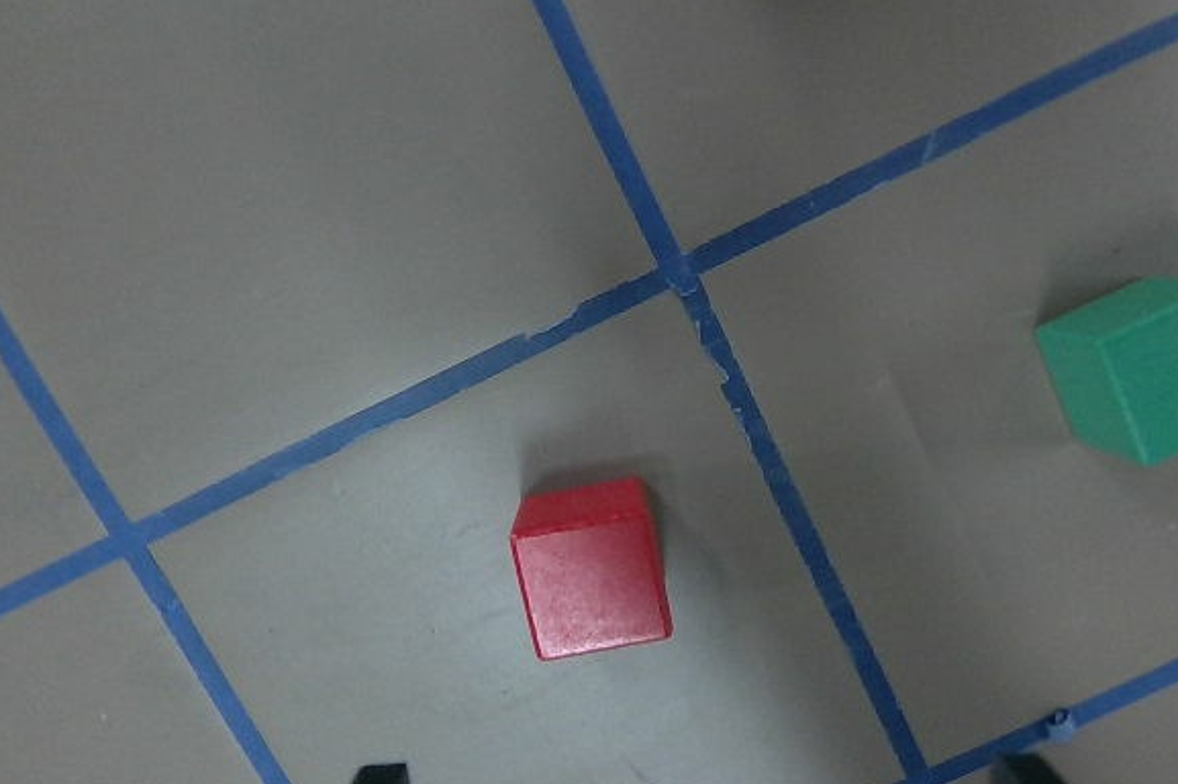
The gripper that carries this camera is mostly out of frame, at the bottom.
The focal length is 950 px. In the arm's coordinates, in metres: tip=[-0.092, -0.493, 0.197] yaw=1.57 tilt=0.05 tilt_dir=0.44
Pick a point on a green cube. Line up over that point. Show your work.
Green cube: pixel (1156, 374)
Spot straight below the gripper: (649, 534)
Gap right in the picture ≈ 0.171 m
Gap up in the picture ≈ 0.049 m
Picture right, in the arm's axes = (cos(yaw), sin(yaw)) = (cos(1.57), sin(1.57)) = (0.001, 1.000)
Picture up, in the arm's axes = (-sin(yaw), cos(yaw)) = (-1.000, 0.001)
Move = gap right × picture right + gap up × picture up = 0.171 × (0.001, 1.000) + 0.049 × (-1.000, 0.001) = (-0.049, 0.171) m
New position = tip + move = (-0.092, -0.493) + (-0.049, 0.171) = (-0.141, -0.322) m
Length of the move = √((-0.049)² + 0.171²) = 0.178 m
Lined up before the move (within 0.02 m)? 0.178 ≥ 0.02, so no
